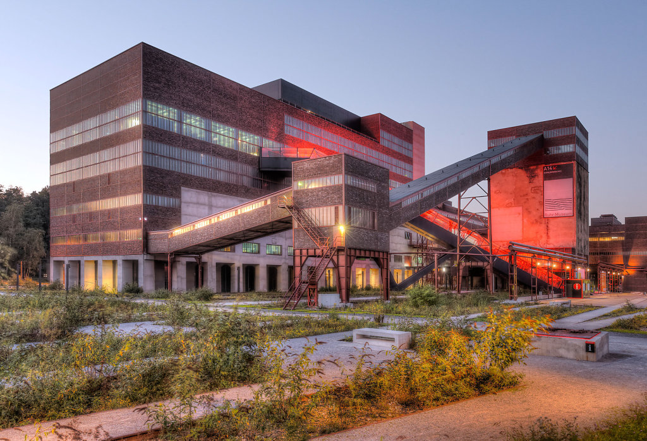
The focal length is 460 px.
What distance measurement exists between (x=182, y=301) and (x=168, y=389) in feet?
44.7

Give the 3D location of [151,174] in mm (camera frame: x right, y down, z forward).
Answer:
(-19600, -5270, 53125)

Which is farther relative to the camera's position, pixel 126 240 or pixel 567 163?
pixel 567 163

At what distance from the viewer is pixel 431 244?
2876 inches

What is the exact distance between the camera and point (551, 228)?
67062 millimetres

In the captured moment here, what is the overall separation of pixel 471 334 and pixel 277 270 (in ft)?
188

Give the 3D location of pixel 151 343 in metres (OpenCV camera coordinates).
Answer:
(-4.31, 3.09, 11.67)

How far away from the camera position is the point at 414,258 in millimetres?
79750

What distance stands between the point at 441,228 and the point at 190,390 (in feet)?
168

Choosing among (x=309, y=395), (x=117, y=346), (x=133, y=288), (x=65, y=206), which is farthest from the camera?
(x=65, y=206)

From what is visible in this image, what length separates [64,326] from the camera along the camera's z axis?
1554 cm

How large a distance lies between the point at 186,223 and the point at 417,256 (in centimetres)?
3980

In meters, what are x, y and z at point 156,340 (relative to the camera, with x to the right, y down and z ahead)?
(-4.47, 3.21, 12.43)

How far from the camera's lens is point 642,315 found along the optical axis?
72.7ft

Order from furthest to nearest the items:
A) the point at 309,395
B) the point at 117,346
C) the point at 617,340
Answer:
the point at 617,340, the point at 117,346, the point at 309,395

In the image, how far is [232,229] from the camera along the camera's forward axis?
43.9 metres

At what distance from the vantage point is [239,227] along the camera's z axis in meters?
43.2

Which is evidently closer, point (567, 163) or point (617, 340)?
point (617, 340)

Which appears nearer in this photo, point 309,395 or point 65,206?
point 309,395

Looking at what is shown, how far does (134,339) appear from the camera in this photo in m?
10.6

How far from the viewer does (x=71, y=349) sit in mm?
11039

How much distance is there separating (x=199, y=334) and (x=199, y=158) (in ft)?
164

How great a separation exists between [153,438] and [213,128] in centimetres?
5639
